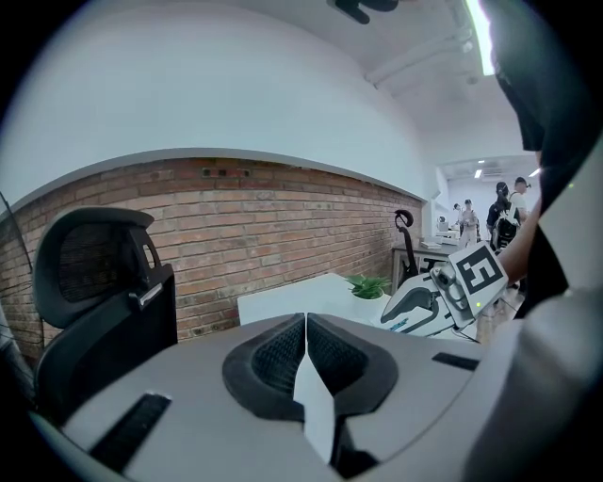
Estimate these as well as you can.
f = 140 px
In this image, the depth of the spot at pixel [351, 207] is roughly 1.083 m.
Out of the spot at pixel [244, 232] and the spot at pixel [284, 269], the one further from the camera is the spot at pixel [284, 269].
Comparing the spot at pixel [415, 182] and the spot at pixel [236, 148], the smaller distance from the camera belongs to the spot at pixel [236, 148].
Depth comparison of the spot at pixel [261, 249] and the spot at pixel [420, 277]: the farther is the spot at pixel [261, 249].
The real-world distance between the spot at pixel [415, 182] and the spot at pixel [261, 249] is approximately 2.239 m.
